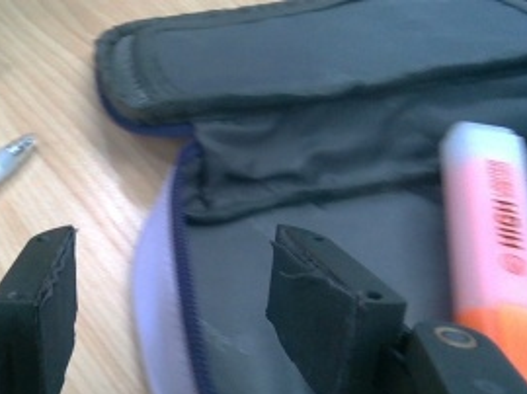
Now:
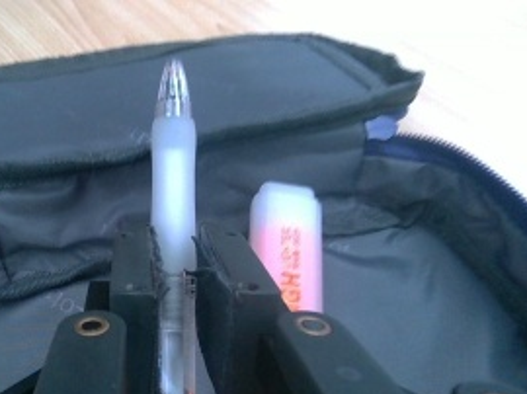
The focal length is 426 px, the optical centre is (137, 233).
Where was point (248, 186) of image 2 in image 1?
[435, 130]
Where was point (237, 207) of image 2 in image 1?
[422, 151]
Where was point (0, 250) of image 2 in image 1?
[203, 177]
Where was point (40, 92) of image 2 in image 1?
[217, 40]
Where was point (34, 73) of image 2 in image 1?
[204, 23]
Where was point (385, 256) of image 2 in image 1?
out of view
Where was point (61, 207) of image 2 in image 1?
[259, 141]
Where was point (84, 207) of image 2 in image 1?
[279, 142]
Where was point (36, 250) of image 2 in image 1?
[232, 180]
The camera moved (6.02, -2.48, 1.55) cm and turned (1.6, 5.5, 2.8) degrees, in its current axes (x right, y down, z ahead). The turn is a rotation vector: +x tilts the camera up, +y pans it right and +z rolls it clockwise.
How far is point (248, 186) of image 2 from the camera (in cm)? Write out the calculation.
In image 1: (435, 130)
Lens distortion: small
With the camera's turn undone = (435, 130) rotated by (-1.6, -5.5, -2.8) degrees = (371, 136)
Disparity in x = 371 - 248 = 123 px
Pixels from centre = 371 - 137 = 234 px
Depth = (focal length · move right - pixels from centre · move ahead) / disparity = (426 · 6.02 - 234 · 1.55) / 123 = (2564.52 - 362.7) / 123 = 2201.82 / 123 = 17.9 cm
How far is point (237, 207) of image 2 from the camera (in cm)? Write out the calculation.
In image 1: (422, 151)
Lens distortion: small
With the camera's turn undone = (422, 151) rotated by (-1.6, -5.5, -2.8) degrees = (361, 155)
Disparity in x = 361 - 237 = 124 px
Pixels from centre = 361 - 137 = 224 px
Depth = (focal length · move right - pixels from centre · move ahead) / disparity = (426 · 6.02 - 224 · 1.55) / 124 = (2564.52 - 347.2) / 124 = 2217.32 / 124 = 17.9 cm
